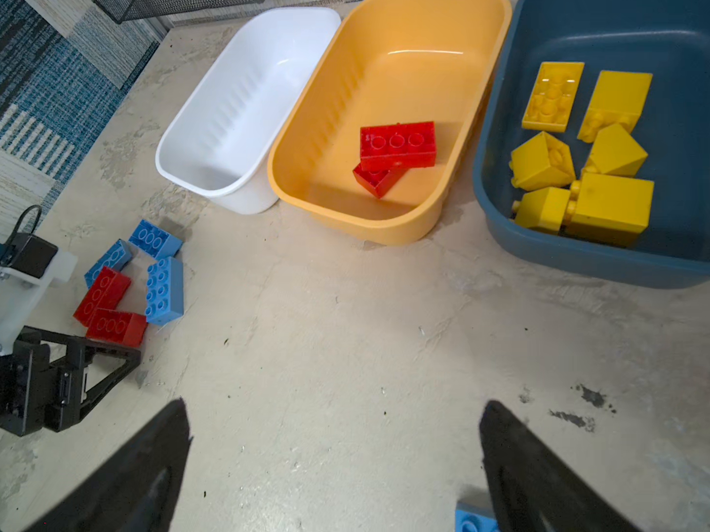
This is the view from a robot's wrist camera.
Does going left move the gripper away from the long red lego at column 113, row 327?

no

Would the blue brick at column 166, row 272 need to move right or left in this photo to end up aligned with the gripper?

right

